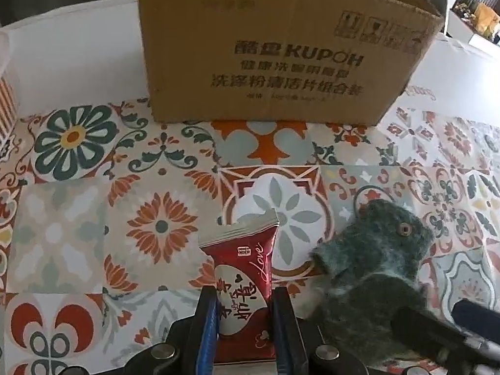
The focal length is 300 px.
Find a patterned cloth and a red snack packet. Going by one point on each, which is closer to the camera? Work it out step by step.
Patterned cloth: pixel (72, 257), depth ≈ 20.5 cm
Red snack packet: pixel (240, 248), depth ≈ 11.5 cm
Compare the depths: 11.5 < 20.5
Answer: red snack packet
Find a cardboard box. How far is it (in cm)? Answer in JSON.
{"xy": [257, 27], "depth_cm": 17.6}
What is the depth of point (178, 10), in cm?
15.7
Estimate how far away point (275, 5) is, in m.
0.160
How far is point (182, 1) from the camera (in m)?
0.151
